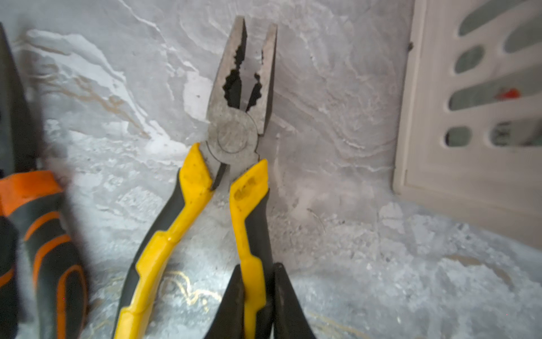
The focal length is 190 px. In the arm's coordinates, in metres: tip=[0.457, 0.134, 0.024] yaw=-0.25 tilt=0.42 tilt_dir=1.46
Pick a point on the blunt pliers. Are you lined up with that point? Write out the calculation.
Blunt pliers: pixel (260, 302)
Going straight down, the gripper lands at: (262, 275)
Offset right in the image ~ 0.000 m
Offset up in the image ~ 0.003 m
Image right, in the arm's axes = (cos(yaw), sin(yaw)) = (cos(-0.25), sin(-0.25)) = (0.969, -0.247)
Image up, in the arm's axes = (-sin(yaw), cos(yaw)) = (0.247, 0.969)
Move = offset right * image right + offset up * image up = 0.000 * (0.969, -0.247) + 0.003 * (0.247, 0.969) = (0.001, 0.003) m
Goal = tip + move = (0.457, 0.134) + (0.001, 0.003) = (0.458, 0.137) m
Distance to move = sqrt(0.001**2 + 0.003**2) = 0.003 m
Lined up (within 0.02 m)? 0.003 < 0.02, so yes
